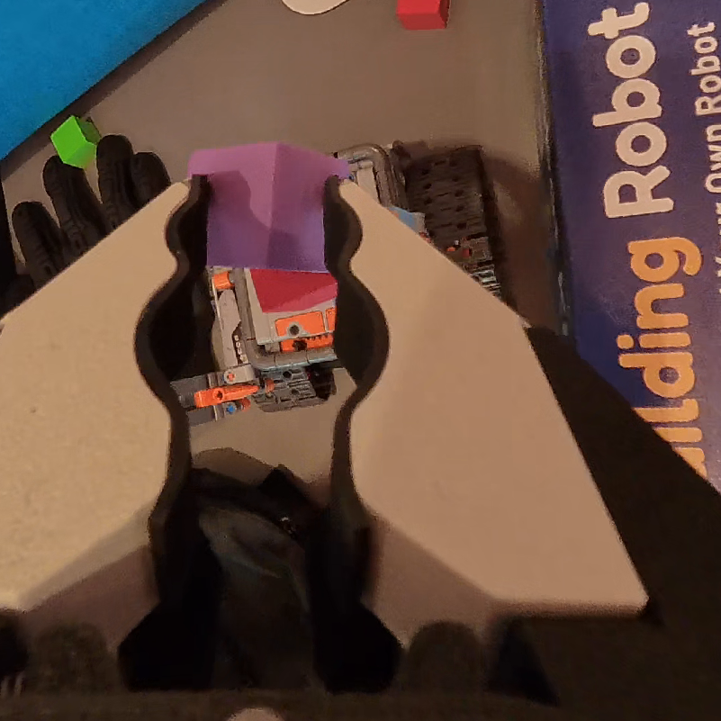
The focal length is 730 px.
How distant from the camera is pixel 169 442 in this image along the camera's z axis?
78 mm

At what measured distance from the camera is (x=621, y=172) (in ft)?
0.643

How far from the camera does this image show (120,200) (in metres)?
0.467

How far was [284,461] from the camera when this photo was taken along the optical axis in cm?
47.3

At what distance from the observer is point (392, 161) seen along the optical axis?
0.340 m
